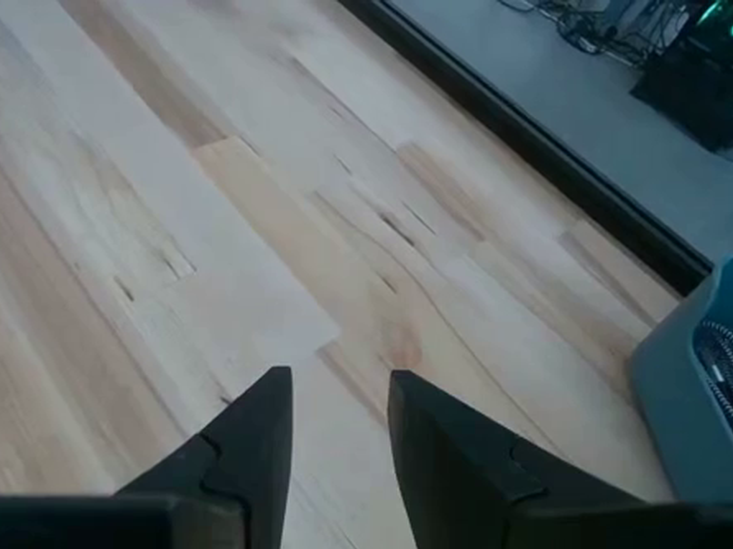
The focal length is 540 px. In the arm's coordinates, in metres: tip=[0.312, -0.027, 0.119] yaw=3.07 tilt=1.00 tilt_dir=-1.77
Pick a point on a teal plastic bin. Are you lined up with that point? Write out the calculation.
Teal plastic bin: pixel (705, 462)
Going straight down, the gripper lands at: (252, 536)
Offset right in the image: about 0.208 m
Offset up in the image: about 0.037 m
Image right, in the arm's axes = (cos(yaw), sin(yaw)) = (cos(3.07), sin(3.07)) = (-0.997, 0.072)
Image up, in the arm's axes = (-sin(yaw), cos(yaw)) = (-0.072, -0.997)
Move = offset right * image right + offset up * image up = 0.208 * (-0.997, 0.072) + 0.037 * (-0.072, -0.997) = (-0.210, -0.022) m
New position = tip + move = (0.312, -0.027) + (-0.210, -0.022) = (0.102, -0.049) m
Distance to move = sqrt((-0.210)^2 + (-0.022)^2) = 0.211 m
Lined up (within 0.02 m)? 0.211 >= 0.02, so no
